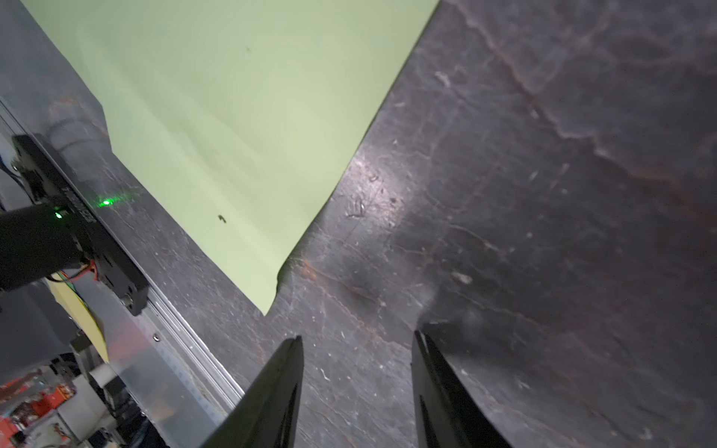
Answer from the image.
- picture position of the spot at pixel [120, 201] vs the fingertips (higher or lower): higher
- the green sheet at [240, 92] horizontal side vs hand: left
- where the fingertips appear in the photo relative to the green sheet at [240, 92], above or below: below
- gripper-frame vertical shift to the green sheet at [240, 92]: up: 8.5 cm
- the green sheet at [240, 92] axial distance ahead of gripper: 4.4 cm
